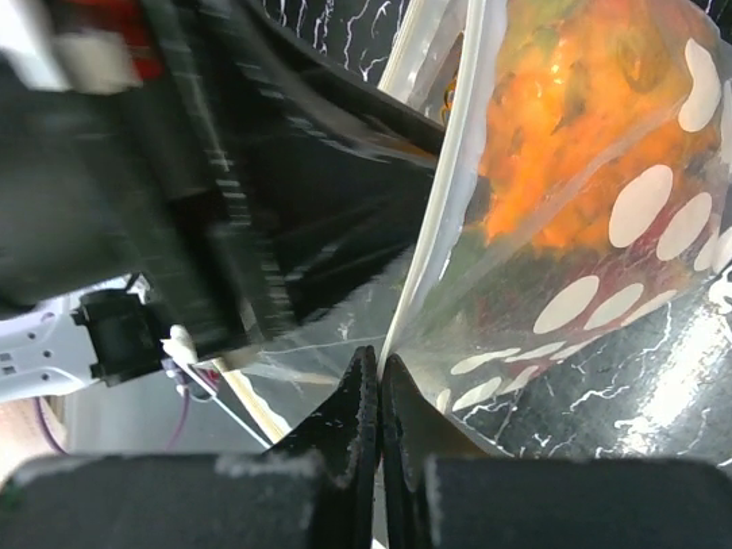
Prompt: How far back from the lens is the point at (242, 322)? [mm] No need to be exact. Number only.
Response: 138

Prompt: What's the as-the-crow-flies distance from the point at (20, 138) to the point at (305, 80)? [mm] No need to be exact. Number only.
Response: 73

Prompt: Measure the straight-line distance from the point at (242, 322) to the point at (108, 444). [mm] No need to be exact. Number only.
Response: 781

Prompt: What's the distance to the point at (138, 425) from the camera position? [mm] No need to be exact. Number only.
Response: 724

